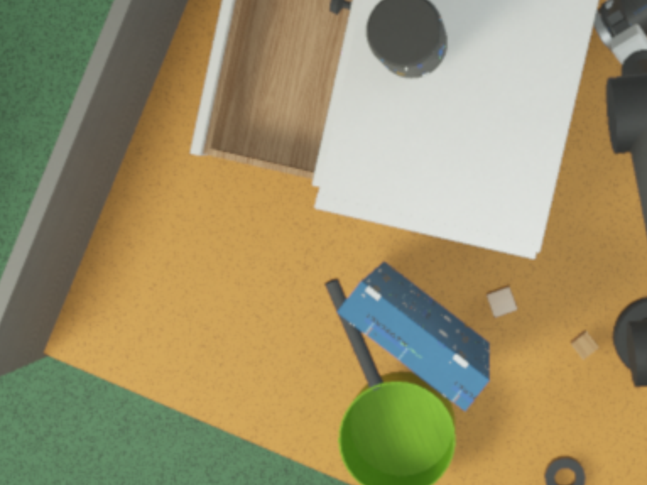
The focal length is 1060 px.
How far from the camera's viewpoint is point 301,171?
1.312 m

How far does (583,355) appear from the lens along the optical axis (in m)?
1.553

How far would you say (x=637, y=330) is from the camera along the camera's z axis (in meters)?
1.404

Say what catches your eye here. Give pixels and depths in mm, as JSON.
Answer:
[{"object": "jar", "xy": [636, 9], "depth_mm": 1419}, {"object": "pot", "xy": [392, 425], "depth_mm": 1630}]

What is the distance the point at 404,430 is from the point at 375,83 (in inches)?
25.50

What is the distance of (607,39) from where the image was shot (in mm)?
1451

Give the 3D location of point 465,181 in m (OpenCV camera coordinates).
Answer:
(0.157, -0.068, 1.173)

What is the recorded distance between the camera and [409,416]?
1626mm

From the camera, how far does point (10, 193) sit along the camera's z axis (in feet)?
8.033

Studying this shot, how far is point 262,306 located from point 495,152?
59.6 cm

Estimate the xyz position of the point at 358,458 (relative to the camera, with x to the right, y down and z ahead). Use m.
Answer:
(0.054, 0.328, 1.623)

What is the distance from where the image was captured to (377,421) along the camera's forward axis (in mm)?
1634

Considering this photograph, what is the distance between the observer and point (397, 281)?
5.008 feet
